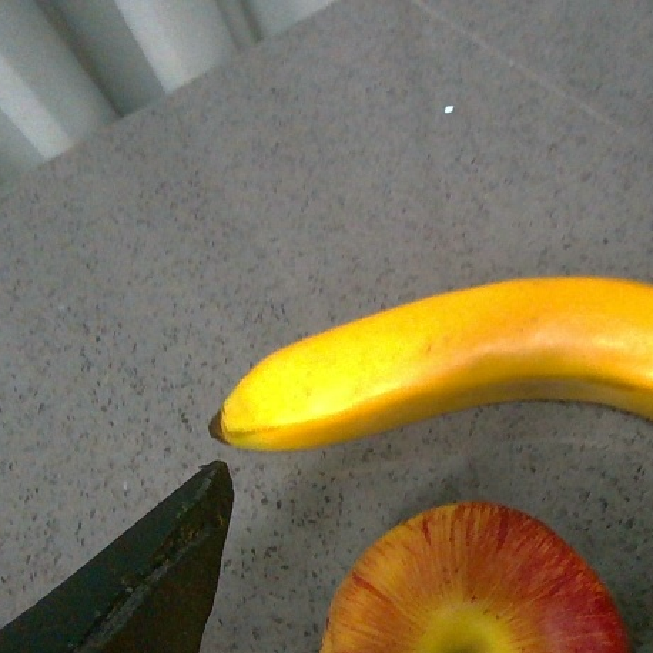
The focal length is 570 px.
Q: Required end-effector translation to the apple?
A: 4 millimeters to the right; 28 millimeters down; 6 millimeters back
